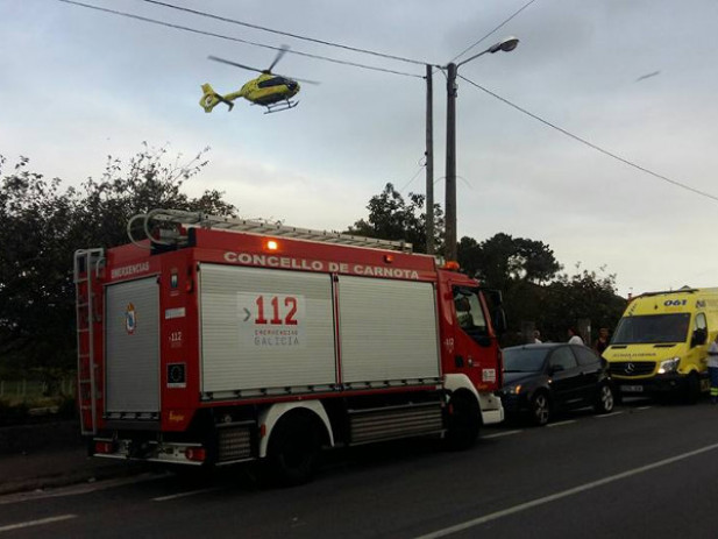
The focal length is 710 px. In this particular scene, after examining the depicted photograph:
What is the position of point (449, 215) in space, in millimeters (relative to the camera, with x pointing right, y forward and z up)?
(2000, 15569, 1180)

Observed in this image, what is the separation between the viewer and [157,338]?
797 cm

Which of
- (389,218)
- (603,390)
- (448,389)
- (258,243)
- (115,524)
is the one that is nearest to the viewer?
(115,524)

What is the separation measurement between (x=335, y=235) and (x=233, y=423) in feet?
10.0

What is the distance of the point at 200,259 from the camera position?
764cm

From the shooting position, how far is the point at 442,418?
10.4m

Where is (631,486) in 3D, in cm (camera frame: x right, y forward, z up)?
(294, 763, -234)

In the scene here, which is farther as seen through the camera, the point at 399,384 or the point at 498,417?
the point at 498,417

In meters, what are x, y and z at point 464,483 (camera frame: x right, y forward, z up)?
(1.21, 8.07, -2.45)

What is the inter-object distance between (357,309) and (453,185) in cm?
720

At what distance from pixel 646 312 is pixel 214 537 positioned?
48.3 ft

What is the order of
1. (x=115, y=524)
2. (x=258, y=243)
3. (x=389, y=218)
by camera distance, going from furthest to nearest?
1. (x=389, y=218)
2. (x=258, y=243)
3. (x=115, y=524)

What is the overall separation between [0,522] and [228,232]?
12.2ft

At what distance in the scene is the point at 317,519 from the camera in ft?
21.4

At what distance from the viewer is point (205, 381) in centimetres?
747

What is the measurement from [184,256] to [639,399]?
15.0 m

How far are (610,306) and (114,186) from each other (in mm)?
22320

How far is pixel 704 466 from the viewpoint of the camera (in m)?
8.70

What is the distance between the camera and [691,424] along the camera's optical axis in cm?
1275

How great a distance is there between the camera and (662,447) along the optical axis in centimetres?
1019

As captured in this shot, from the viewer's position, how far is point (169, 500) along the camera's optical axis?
25.5ft

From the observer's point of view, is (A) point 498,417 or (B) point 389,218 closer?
(A) point 498,417

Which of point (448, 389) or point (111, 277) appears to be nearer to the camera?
point (111, 277)
